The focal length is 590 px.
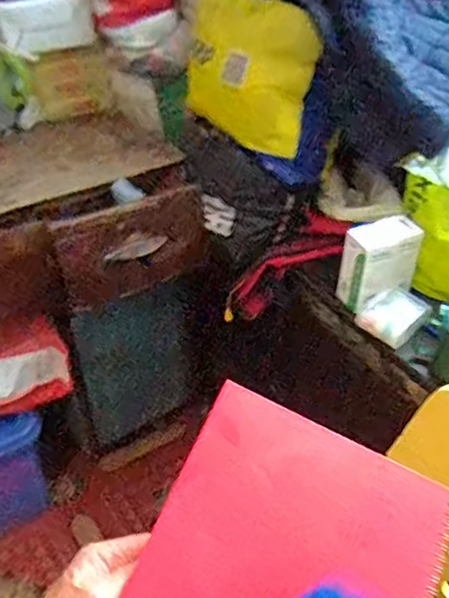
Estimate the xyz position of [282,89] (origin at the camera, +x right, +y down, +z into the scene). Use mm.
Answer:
(113, -388, 1178)

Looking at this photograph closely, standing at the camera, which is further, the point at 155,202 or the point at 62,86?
the point at 62,86

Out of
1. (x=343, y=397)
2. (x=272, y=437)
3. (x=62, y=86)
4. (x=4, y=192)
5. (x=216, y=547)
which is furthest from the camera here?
(x=62, y=86)

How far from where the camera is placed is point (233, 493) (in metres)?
0.401

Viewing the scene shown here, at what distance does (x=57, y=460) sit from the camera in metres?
1.628

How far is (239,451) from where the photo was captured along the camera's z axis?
1.359 feet

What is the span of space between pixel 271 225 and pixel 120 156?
1.232ft

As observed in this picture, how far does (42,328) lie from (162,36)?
69.8 centimetres

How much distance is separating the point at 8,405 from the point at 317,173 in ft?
2.791

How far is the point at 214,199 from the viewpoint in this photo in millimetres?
1283

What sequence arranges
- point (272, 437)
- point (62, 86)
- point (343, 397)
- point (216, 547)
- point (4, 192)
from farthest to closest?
point (62, 86) > point (4, 192) > point (343, 397) > point (272, 437) > point (216, 547)

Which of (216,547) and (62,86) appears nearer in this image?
(216,547)

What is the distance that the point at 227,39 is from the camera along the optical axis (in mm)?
1194

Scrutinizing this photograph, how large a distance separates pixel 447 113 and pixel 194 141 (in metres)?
0.517

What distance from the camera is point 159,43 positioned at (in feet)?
4.705

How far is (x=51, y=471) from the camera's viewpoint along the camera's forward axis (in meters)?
1.632

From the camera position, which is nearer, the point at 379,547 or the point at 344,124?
the point at 379,547

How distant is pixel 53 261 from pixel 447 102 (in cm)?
78.1

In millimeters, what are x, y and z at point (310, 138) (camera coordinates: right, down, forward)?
(175, -313, 1220)

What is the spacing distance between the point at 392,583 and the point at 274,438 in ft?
0.440

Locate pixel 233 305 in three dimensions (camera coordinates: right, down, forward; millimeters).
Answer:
(21, 18, 1307)

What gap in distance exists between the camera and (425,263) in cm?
108.8

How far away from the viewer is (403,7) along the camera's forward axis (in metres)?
1.239
